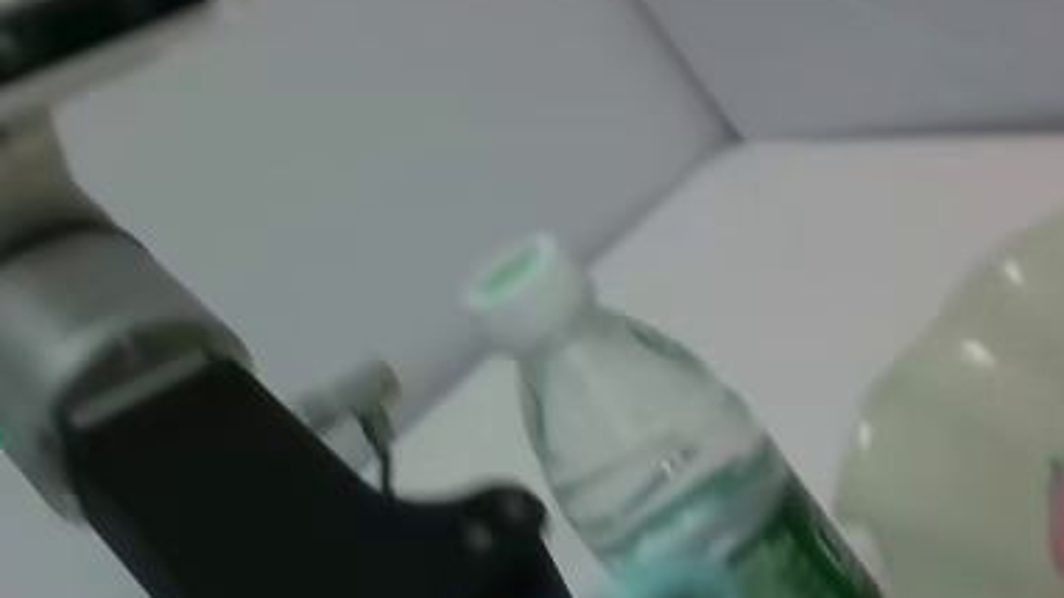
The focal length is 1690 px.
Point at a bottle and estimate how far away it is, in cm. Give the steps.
Position in the image: (663, 462)
Edge pixels: (606, 563), (770, 441)
Apparent size = √((770 - 606)² + (563 - 441)²) = 204 px
Physical size ≈ 5.6 cm
Distance from the camera = focal length · physical size / apparent size = 1690 · 5.6 / 204 = 46.4 cm
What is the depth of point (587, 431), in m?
0.464
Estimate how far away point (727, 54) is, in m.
0.886
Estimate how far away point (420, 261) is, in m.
0.932
